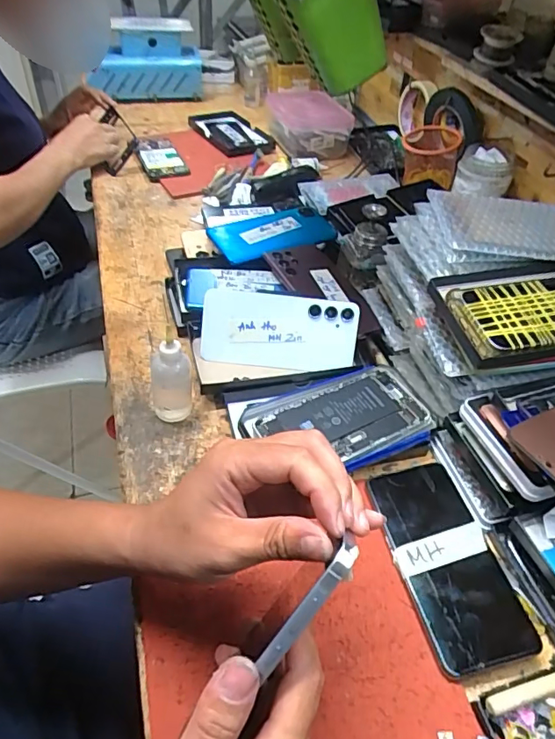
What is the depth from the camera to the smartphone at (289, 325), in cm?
53.4
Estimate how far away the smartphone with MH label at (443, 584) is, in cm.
40.3
